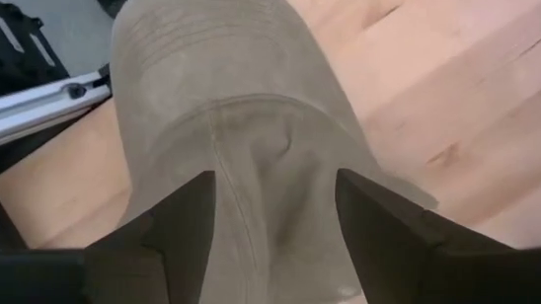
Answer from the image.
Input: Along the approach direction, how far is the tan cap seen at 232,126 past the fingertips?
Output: 4.9 centimeters
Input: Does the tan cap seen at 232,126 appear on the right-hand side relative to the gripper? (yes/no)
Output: No
